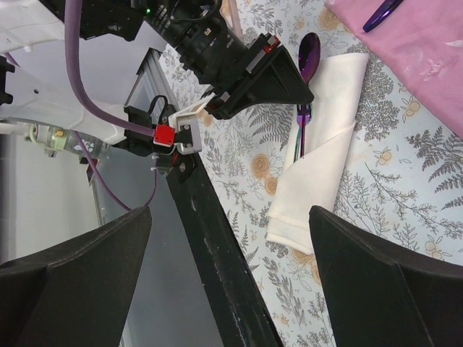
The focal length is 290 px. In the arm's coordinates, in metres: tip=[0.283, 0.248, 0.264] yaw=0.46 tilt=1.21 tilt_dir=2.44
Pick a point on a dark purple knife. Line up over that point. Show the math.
Dark purple knife: pixel (377, 17)
Going straight down, the gripper lands at: (389, 218)
Offset right in the picture ≈ 0.012 m, after correcting for the viewing angle (in raw pixels, the point is left of the landing spot)
Offset up in the picture ≈ 0.238 m
Picture right, in the arm's axes = (cos(yaw), sin(yaw)) = (cos(0.46), sin(0.46)) = (0.896, 0.444)
Picture up, in the arm's axes = (-sin(yaw), cos(yaw)) = (-0.444, 0.896)
Move = offset right × picture right + offset up × picture up = 0.012 × (0.896, 0.444) + 0.238 × (-0.444, 0.896) = (-0.095, 0.219) m
Goal = tip + move = (0.283, 0.248) + (-0.095, 0.219) = (0.188, 0.467) m
Length of the move = √((-0.095)² + 0.219²) = 0.239 m
Lined up already (within 0.02 m)? 0.239 ≥ 0.02, so no
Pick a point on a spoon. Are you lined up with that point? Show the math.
Spoon: pixel (311, 46)
Going straight down, the gripper lands at: (389, 218)
Offset right in the picture ≈ -0.049 m
Offset up in the picture ≈ 0.204 m
Picture right, in the arm's axes = (cos(yaw), sin(yaw)) = (cos(0.46), sin(0.46)) = (0.896, 0.444)
Picture up, in the arm's axes = (-sin(yaw), cos(yaw)) = (-0.444, 0.896)
Move = offset right × picture right + offset up × picture up = -0.049 × (0.896, 0.444) + 0.204 × (-0.444, 0.896) = (-0.134, 0.161) m
Goal = tip + move = (0.283, 0.248) + (-0.134, 0.161) = (0.149, 0.409) m
Length of the move = √((-0.134)² + 0.161²) = 0.209 m
Lined up (within 0.02 m)? 0.209 ≥ 0.02, so no
